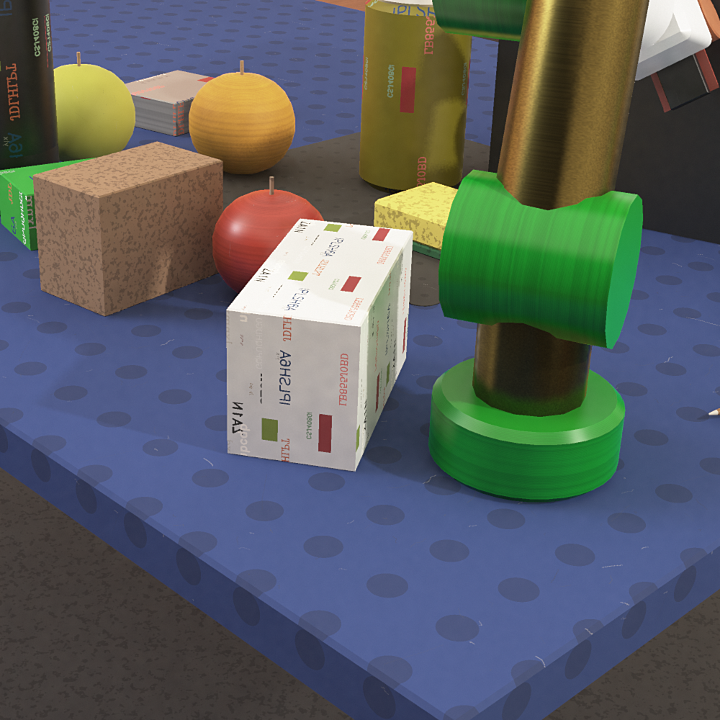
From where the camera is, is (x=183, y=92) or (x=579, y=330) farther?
(x=183, y=92)

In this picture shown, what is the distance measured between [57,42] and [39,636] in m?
0.70

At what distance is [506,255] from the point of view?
545 millimetres

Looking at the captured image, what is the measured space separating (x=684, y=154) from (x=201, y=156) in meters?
0.32

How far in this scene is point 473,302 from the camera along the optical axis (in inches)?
22.04

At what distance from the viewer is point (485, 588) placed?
1.706 ft

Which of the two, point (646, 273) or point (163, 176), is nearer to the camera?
point (163, 176)

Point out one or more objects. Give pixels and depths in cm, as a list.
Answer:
- box (127, 225): 73.5 cm

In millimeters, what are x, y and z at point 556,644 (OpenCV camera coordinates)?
(73, 106, 490)

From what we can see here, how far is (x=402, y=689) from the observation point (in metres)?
0.47

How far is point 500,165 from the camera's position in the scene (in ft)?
1.86

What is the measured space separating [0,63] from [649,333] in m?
0.44

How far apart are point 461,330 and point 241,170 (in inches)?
11.48

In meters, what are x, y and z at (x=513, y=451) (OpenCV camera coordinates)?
(0.066, 0.039, 0.566)

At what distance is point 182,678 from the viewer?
152.2cm

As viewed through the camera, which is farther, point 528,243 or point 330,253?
point 330,253

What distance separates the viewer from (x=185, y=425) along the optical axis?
63.2cm

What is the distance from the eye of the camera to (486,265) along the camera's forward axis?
54.9 centimetres
